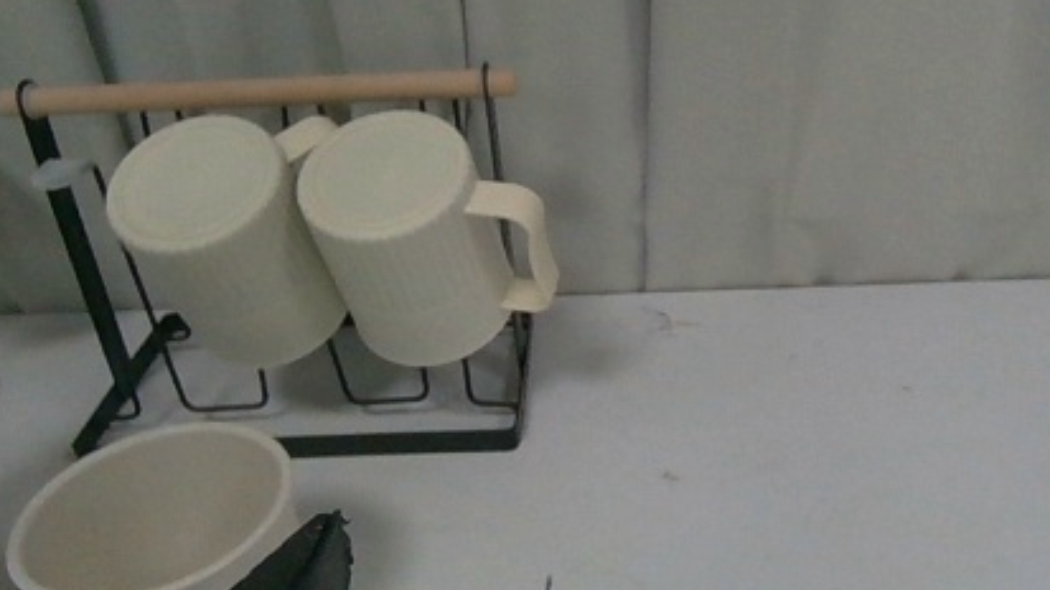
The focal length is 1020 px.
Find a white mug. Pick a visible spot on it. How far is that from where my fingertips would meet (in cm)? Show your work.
Where the fingertips would meet: at (719, 519), depth: about 10.0 cm
White mug: at (199, 197), depth: about 42.3 cm
Ahead = object depth - fingertip depth = 42.3 - 10.0 = 32.3 cm
Right of the fingertips: about -19.2 cm
Down from the fingertips: about -6.2 cm
Total distance = sqrt(ahead^2 + right^2 + down^2) = sqrt(32.3^2 + (-19.2)^2 + (-6.2)^2) = 38.1 cm
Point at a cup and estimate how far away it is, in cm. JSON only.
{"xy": [156, 522], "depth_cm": 40.6}
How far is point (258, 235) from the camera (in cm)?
42.4
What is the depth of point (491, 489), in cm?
49.4
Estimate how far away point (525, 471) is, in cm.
50.5
